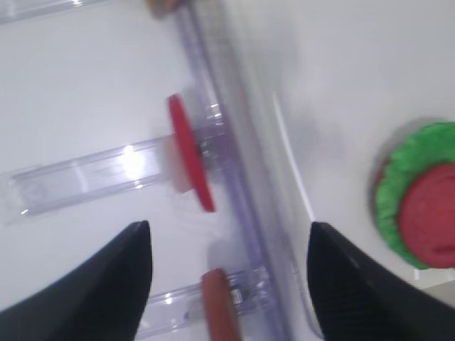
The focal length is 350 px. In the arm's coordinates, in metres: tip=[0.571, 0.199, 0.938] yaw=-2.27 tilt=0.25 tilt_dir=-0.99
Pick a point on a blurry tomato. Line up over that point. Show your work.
Blurry tomato: pixel (191, 153)
Spot straight below the gripper: (213, 163)
Offset right in the image ~ -0.015 m
Offset up in the image ~ 0.018 m
Image right, in the arm's axes = (cos(yaw), sin(yaw)) = (cos(-2.27), sin(-2.27)) = (-0.644, -0.765)
Image up, in the arm's axes = (-sin(yaw), cos(yaw)) = (0.765, -0.644)
Move = offset right * image right + offset up * image up = -0.015 * (-0.644, -0.765) + 0.018 * (0.765, -0.644) = (0.023, 0.000) m
Goal = tip + move = (0.571, 0.199) + (0.023, 0.000) = (0.594, 0.199) m
Length of the move = sqrt(0.023**2 + 0.000**2) = 0.023 m
Lined up already (within 0.02 m)? 0.023 >= 0.02, so no
